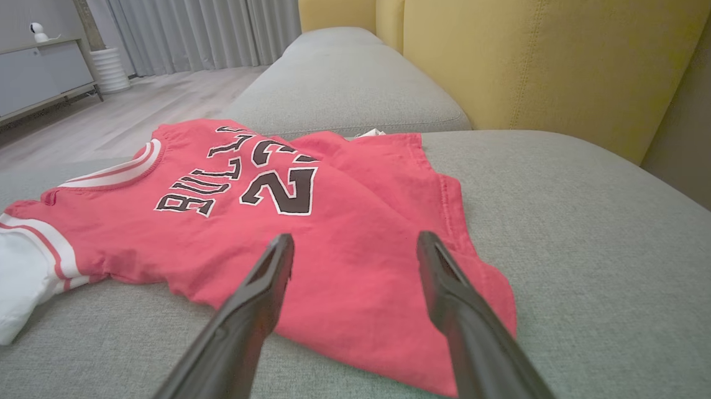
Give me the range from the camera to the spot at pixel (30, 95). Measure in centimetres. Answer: About 188.3 centimetres
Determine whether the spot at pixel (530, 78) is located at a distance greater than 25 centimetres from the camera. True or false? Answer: True
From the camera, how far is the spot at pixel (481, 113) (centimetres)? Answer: About 62.2 centimetres
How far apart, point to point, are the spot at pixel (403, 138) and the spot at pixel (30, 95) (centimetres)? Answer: About 269.4 centimetres
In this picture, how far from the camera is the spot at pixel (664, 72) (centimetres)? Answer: About 49.8 centimetres
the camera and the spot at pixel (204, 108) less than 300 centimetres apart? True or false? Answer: True
